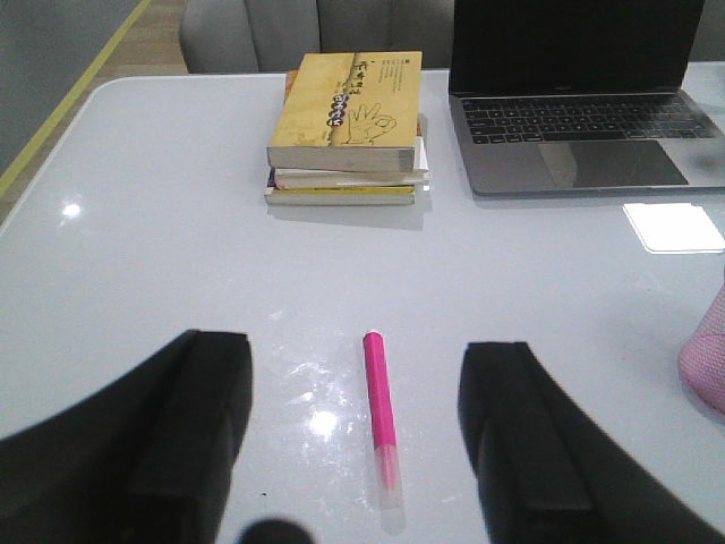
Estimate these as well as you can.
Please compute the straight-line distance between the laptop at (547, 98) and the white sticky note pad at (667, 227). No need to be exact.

roughly 10 inches

